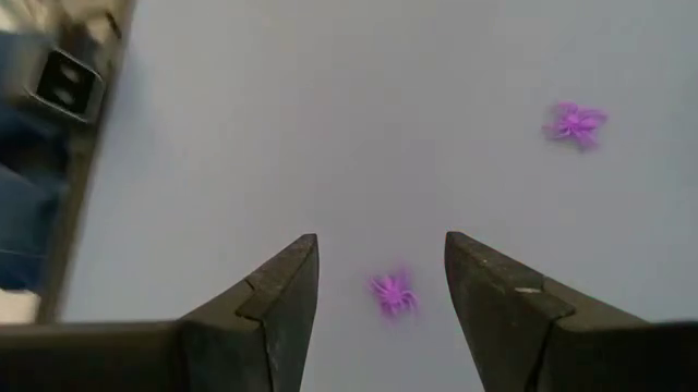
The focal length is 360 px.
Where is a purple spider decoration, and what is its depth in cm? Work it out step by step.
Location: (578, 121)
Opposite edges: (555, 116), (596, 132)
Apparent size = sqrt((596 - 555)^2 + (132 - 116)^2) = 44 px
Actual size ≈ 2.3 cm
Distance = focal length * actual size / apparent size = 360 * 2.3 / 44 = 18.8 cm
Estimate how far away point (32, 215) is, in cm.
24.9
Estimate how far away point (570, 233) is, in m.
0.18
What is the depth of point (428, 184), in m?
0.21
